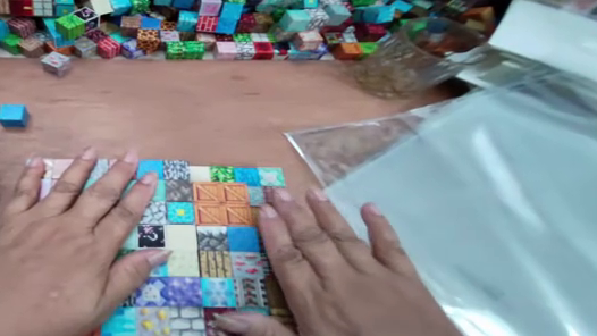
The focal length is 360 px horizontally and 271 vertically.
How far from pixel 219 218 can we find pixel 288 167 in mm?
111

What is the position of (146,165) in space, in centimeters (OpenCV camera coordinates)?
(-10.6, 0.2, 25.8)

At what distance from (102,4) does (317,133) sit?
0.878 feet

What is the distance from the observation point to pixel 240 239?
26.9 centimetres

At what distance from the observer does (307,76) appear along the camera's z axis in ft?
1.351

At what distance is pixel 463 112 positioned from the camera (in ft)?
1.417

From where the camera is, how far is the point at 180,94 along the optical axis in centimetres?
33.6

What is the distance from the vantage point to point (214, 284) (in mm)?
250

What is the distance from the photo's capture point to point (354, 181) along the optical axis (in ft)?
1.210

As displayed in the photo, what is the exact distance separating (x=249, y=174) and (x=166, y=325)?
0.490ft

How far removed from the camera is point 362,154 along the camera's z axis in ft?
1.279

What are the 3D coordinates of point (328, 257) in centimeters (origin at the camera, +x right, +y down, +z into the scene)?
(1.3, 6.7, 25.7)

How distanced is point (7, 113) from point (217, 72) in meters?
0.218

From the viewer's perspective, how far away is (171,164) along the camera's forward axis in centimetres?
26.6

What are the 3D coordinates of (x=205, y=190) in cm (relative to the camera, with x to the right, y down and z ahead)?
(-6.4, 2.4, 27.2)

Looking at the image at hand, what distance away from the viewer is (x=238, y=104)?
359 mm

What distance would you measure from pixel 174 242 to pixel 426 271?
7.65 inches
